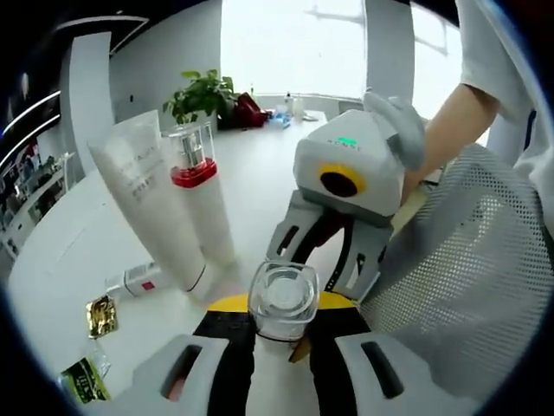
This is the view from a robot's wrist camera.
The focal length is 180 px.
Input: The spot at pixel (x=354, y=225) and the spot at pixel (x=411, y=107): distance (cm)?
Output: Roughly 9.4cm in a straight line.
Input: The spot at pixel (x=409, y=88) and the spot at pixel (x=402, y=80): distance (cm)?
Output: Roughly 14.3cm in a straight line.
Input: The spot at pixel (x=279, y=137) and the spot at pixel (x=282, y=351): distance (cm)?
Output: Roughly 69.6cm in a straight line.
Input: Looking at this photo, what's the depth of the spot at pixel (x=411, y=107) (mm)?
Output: Its depth is about 76mm.
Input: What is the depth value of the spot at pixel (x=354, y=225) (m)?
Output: Close to 0.131m.
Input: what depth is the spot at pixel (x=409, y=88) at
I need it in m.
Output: Depth: 1.474m.
